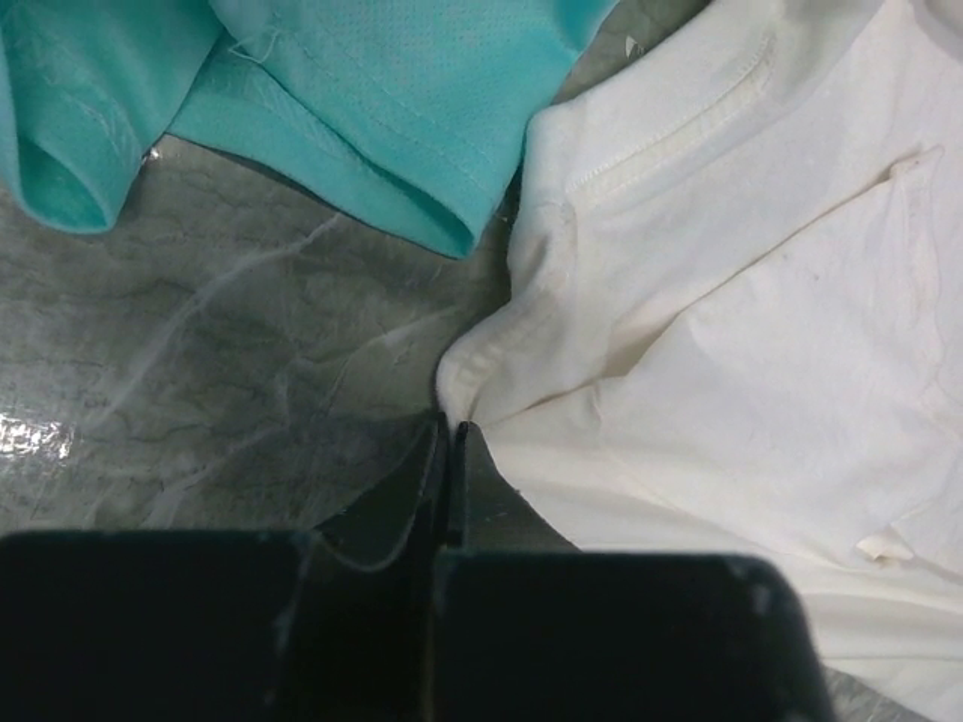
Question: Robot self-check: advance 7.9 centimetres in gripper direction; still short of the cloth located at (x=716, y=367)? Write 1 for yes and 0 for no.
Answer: 0

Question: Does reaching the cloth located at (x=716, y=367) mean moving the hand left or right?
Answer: Right.

